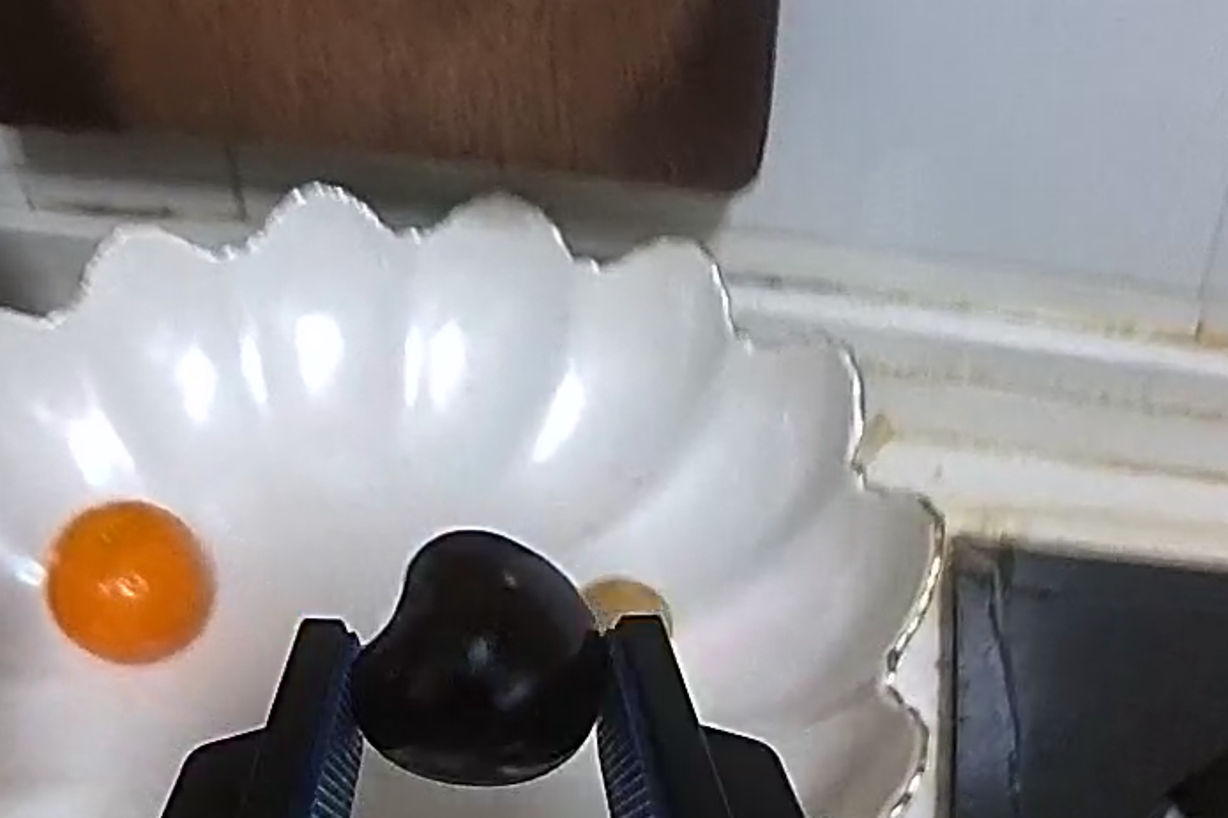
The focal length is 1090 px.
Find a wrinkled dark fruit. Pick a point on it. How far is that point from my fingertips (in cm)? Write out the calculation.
Where the fingertips would meet: pixel (487, 654), depth ≈ 12.9 cm
Wrinkled dark fruit: pixel (486, 674), depth ≈ 11.1 cm
Ahead = object depth - fingertip depth = 11.1 - 12.9 = -1.8 cm
Right of the fingertips ≈ 0.0 cm
Down from the fingertips ≈ -0.3 cm
Total distance = sqrt(ahead^2 + right^2 + down^2) = sqrt((-1.8)^2 + 0.0^2 + (-0.3)^2) = 1.8 cm
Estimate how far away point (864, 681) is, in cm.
21.4
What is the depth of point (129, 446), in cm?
32.9
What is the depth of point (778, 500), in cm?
27.8
